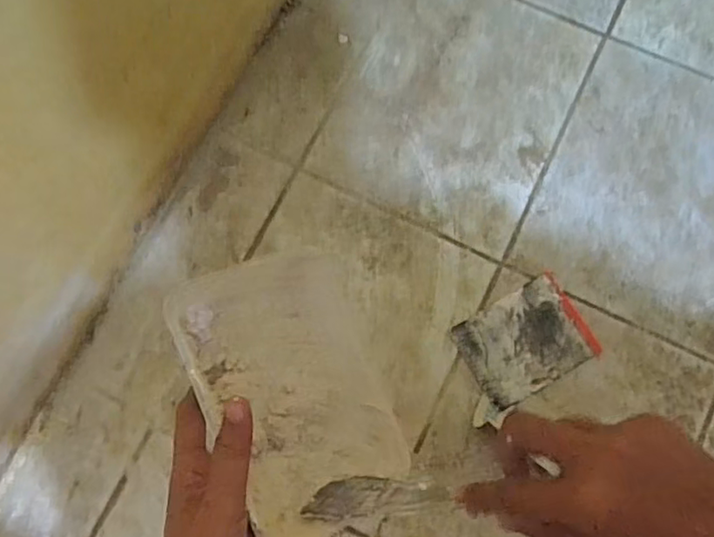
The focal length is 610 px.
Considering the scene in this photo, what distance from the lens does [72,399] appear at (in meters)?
0.501

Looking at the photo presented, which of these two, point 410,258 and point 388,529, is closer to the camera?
point 388,529

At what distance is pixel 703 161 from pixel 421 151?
0.254 metres

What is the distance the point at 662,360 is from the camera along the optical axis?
50.1cm

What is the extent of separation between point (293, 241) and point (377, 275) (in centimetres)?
7.9

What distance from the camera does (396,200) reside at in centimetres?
53.8

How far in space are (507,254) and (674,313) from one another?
0.481 ft

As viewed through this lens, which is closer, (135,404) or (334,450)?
(334,450)

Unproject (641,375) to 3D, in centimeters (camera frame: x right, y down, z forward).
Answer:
(23.5, 8.8, 50.0)

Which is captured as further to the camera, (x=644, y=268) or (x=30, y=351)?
(x=644, y=268)

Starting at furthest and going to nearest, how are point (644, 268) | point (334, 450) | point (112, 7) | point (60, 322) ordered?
point (644, 268), point (60, 322), point (334, 450), point (112, 7)

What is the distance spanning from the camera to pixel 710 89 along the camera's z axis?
1.844 ft

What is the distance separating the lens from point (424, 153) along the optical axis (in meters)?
0.550

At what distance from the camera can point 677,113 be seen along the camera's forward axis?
0.558 meters

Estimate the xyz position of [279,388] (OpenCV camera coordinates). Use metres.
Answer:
(-0.051, 0.079, 0.397)

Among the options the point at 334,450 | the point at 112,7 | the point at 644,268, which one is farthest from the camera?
the point at 644,268

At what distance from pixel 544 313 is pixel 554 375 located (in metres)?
0.052

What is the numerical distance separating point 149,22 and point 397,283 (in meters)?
0.274

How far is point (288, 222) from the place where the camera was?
21.01 inches

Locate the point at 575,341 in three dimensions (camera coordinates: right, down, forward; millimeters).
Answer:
(181, 60, 504)

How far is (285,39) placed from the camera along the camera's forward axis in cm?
57.4

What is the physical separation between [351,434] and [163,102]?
0.282m

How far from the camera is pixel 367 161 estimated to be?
1.795 ft
